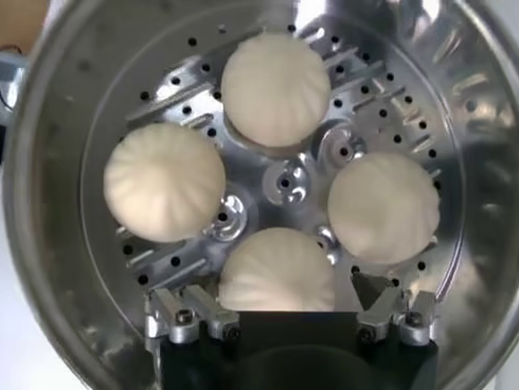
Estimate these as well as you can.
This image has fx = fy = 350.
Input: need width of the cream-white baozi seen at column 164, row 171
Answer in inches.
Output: It measures about 2.9 inches.
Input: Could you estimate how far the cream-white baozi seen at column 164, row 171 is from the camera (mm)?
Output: It's 203 millimetres away.
